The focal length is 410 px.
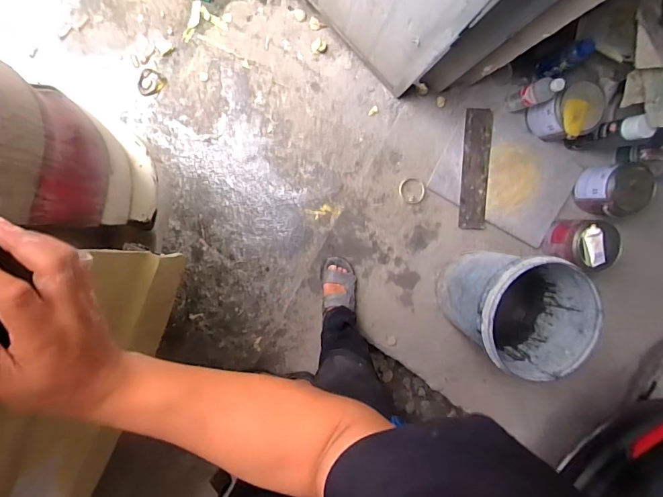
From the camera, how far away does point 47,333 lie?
0.859ft

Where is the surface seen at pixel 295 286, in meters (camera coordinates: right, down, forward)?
(-0.116, 0.122, 1.313)

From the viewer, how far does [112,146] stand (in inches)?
28.10

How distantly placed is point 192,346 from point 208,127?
710mm

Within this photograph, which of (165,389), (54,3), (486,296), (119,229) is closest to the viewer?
(165,389)

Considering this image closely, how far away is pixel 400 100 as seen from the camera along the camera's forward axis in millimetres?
1296

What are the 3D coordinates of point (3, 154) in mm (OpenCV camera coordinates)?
(-307, -88, 383)

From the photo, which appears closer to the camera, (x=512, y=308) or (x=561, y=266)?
(x=561, y=266)

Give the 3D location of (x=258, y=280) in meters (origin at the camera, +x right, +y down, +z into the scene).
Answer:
(-0.234, 0.102, 1.307)

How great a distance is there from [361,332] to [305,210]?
1.521 feet

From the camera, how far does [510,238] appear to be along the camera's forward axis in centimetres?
143.2

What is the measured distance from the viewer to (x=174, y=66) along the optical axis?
1339 mm

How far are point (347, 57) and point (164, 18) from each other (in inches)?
24.07

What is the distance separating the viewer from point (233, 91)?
1318 mm

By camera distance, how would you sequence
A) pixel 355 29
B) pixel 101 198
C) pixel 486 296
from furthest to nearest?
pixel 355 29
pixel 486 296
pixel 101 198

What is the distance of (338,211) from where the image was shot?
1.315 meters

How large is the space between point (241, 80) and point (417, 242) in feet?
2.578

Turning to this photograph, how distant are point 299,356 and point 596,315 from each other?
86.5 centimetres

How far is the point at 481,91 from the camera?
51.74 inches

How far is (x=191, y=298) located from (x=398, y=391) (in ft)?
2.973

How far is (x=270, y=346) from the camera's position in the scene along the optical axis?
4.313ft

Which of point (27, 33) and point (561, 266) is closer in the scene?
point (561, 266)
